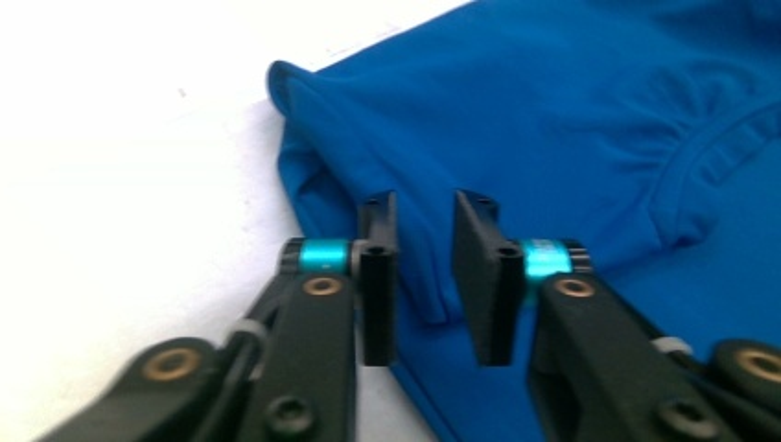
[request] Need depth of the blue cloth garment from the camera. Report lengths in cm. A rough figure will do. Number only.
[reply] 18
